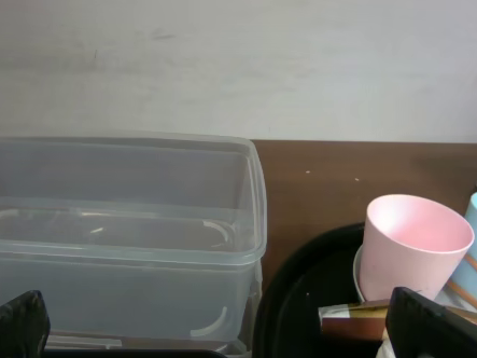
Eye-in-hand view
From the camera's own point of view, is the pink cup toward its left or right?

Right

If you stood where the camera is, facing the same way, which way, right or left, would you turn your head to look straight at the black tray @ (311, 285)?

Right

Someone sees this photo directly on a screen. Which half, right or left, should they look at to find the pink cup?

Right

